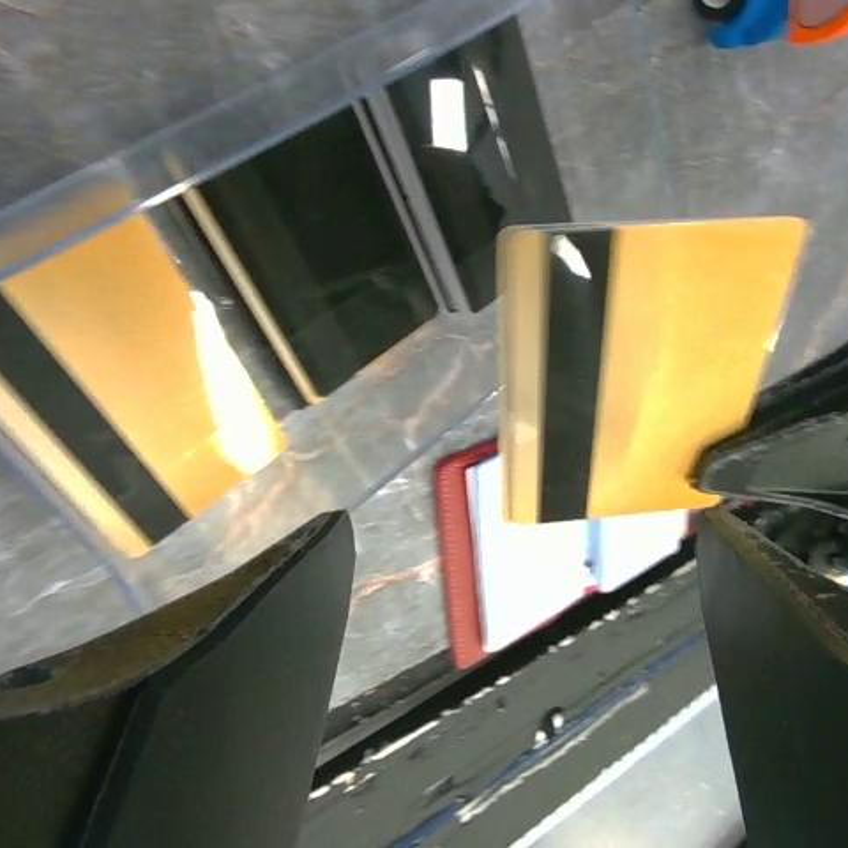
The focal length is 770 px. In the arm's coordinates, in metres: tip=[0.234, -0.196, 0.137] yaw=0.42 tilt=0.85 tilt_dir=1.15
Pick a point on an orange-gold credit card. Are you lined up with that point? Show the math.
Orange-gold credit card: at (643, 304)
Going straight down, the gripper lands at: (266, 379)
Error right in the picture ≈ 0.023 m
Error up in the picture ≈ 0.041 m
Picture right, in the arm's axes = (cos(yaw), sin(yaw)) = (cos(0.42), sin(0.42)) = (0.913, 0.408)
Picture up, in the arm's axes = (-sin(yaw), cos(yaw)) = (-0.408, 0.913)
Move = error right × picture right + error up × picture up = 0.023 × (0.913, 0.408) + 0.041 × (-0.408, 0.913) = (0.004, 0.047) m
New position = tip + move = (0.234, -0.196) + (0.004, 0.047) = (0.238, -0.149) m
Length of the move = √(0.004² + 0.047²) = 0.047 m
Lined up (within 0.02 m)? 0.047 ≥ 0.02, so no
